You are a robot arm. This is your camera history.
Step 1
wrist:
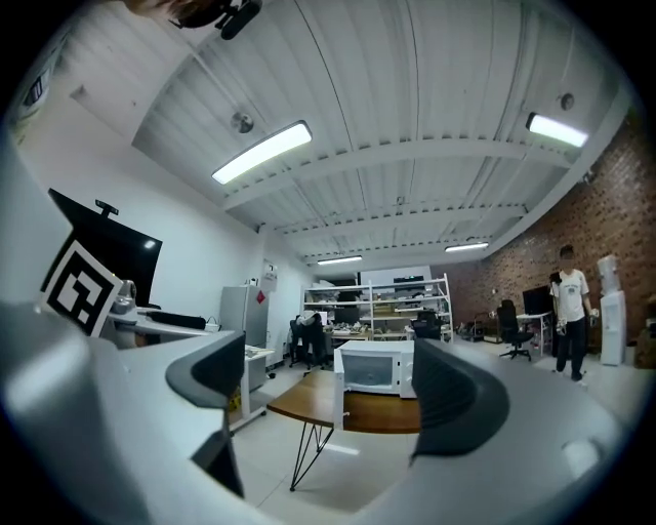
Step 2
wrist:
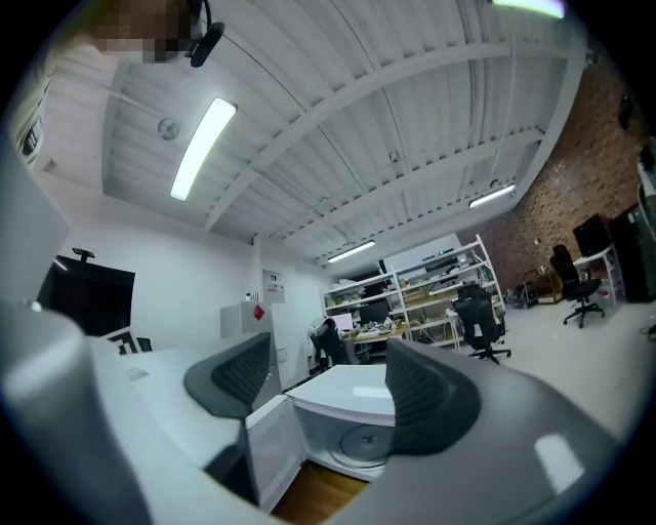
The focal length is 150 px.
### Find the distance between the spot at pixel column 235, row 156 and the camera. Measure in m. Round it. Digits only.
1.7

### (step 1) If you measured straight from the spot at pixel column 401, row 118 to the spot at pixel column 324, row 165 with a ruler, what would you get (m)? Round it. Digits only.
1.2

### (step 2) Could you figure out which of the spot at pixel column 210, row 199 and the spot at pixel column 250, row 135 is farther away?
spot at pixel column 210, row 199

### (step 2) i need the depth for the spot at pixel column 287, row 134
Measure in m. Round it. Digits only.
1.5

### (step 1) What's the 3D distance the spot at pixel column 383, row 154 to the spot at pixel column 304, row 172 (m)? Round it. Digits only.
1.1

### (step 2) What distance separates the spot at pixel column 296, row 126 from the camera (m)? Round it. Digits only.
1.5

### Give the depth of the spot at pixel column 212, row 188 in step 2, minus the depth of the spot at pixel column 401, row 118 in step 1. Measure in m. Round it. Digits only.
0.5

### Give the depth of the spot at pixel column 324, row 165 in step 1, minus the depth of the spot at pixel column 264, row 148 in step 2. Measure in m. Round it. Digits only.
0.4

